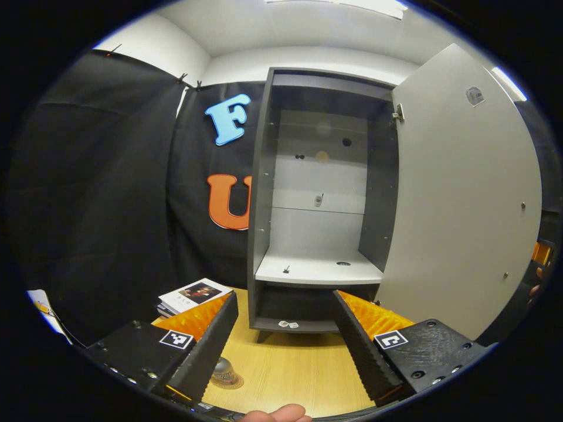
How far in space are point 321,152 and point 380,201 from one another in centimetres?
29.4

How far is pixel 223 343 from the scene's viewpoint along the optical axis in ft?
0.313

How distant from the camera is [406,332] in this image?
0.204 ft

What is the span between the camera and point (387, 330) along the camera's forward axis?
0.250 ft

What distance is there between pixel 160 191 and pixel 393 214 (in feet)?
3.282

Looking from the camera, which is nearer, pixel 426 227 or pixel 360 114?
pixel 426 227

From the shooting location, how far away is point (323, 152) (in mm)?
640

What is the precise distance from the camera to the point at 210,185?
0.875m

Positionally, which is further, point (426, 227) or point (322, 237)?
point (322, 237)

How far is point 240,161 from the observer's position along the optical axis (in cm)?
87.1

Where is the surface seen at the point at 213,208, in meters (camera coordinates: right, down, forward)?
(-0.335, -0.015, 0.876)

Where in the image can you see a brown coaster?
(234, 385)

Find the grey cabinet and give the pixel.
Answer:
(268, 176)

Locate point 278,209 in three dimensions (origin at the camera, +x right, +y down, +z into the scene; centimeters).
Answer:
(-1.0, -0.6, 66.8)

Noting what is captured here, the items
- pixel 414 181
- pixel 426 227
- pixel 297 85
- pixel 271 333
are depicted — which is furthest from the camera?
pixel 271 333

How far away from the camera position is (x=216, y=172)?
0.879 meters

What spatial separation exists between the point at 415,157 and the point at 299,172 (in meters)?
0.407

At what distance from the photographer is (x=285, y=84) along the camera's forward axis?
38.6cm

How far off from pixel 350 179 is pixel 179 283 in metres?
1.115
